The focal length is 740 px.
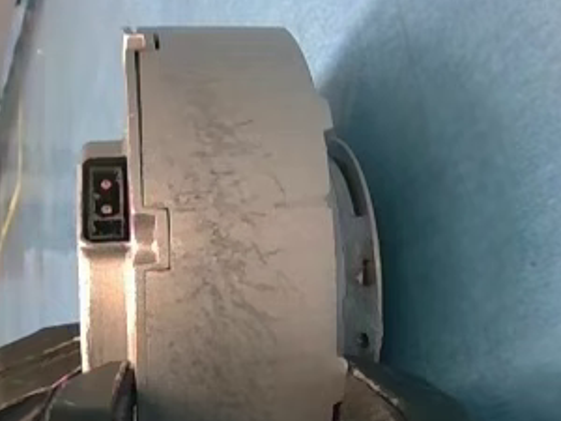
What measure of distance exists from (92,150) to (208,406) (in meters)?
0.04

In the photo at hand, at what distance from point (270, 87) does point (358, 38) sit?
53 mm

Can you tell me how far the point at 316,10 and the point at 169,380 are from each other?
4.12 inches

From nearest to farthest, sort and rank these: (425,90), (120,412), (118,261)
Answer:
(120,412) < (118,261) < (425,90)

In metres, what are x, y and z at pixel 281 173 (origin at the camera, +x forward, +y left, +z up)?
(0.099, 0.000, 0.005)

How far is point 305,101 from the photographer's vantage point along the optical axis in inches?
4.16

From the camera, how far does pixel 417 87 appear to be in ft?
0.44

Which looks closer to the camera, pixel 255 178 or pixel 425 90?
pixel 255 178

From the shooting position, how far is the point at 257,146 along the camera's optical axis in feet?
0.33

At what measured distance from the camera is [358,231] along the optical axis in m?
0.12

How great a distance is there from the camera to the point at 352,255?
0.12 meters

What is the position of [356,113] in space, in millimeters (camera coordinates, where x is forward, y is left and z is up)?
(151, -14, 18)

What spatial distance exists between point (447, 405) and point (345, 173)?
54 mm

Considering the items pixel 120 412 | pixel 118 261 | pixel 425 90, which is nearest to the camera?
pixel 120 412

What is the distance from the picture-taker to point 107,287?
0.337ft

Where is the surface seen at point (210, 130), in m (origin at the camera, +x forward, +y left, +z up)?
(0.101, 0.010, 0.011)

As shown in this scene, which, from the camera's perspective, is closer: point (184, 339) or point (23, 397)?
point (184, 339)

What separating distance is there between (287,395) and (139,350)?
0.02 metres

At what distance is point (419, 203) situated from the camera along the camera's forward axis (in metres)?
0.13

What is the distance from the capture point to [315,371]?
94 mm

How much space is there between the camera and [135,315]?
0.300ft

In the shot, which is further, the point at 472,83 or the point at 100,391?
the point at 472,83
